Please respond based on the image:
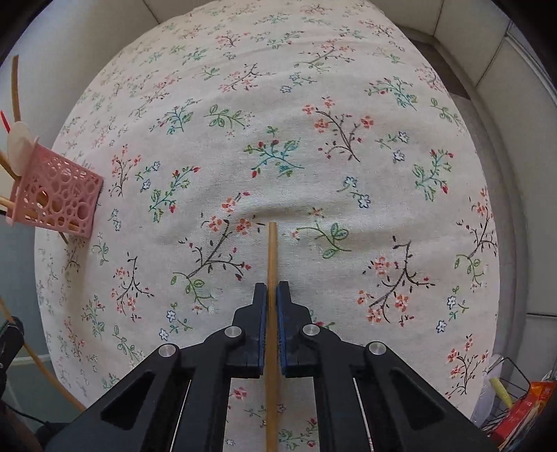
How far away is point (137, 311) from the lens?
0.142m

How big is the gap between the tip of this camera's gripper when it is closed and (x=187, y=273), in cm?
6.2

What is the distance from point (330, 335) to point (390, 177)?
10.7cm

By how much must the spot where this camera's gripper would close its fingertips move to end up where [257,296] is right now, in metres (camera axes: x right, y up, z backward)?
(-0.009, 0.005, 0.022)

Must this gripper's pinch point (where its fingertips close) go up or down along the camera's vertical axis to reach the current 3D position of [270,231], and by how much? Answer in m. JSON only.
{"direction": "up", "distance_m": 0.039}

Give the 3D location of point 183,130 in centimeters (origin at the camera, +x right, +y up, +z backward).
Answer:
(-7.8, 9.3, -16.2)

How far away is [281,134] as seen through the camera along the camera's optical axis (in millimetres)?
143

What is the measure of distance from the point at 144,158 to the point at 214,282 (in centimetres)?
13.4

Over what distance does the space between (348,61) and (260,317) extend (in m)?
0.229

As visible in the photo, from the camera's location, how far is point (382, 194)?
4.88 inches

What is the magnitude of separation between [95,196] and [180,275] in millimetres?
144

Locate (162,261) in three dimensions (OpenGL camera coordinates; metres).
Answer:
(-0.082, -0.020, -0.145)

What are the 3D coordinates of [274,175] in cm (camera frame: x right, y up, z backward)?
(0.1, 4.0, -13.9)

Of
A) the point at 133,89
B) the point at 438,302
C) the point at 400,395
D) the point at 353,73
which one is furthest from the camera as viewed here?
the point at 133,89

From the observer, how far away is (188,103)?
169 mm

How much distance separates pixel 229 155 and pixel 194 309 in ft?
0.372

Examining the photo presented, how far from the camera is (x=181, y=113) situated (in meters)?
0.167

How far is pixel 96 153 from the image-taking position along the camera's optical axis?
0.187 meters

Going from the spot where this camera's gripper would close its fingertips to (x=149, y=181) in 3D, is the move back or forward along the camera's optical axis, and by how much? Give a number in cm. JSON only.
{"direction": "forward", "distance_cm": 3.0}

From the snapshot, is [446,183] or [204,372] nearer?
[204,372]

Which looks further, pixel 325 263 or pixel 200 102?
pixel 200 102

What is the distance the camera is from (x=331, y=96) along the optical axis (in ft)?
0.463

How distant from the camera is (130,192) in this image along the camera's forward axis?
16.2 centimetres

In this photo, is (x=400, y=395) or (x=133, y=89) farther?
(x=133, y=89)

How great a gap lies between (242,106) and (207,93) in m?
0.050

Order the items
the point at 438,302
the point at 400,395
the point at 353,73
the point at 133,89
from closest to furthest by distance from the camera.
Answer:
the point at 400,395
the point at 438,302
the point at 353,73
the point at 133,89

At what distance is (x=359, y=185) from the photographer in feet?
0.420
